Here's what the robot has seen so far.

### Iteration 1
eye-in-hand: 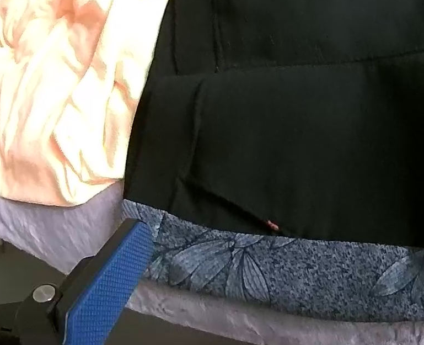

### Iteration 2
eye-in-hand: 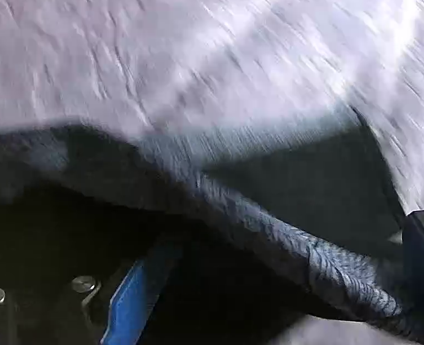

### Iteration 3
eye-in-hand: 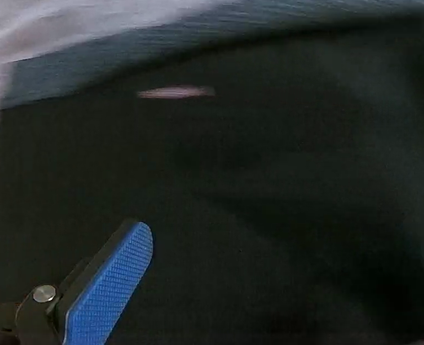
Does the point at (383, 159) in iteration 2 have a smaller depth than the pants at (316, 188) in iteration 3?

No

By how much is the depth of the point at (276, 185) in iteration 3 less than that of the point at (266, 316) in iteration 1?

112 millimetres

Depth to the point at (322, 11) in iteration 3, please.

155 millimetres

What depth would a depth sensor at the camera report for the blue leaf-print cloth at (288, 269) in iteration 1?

238 millimetres

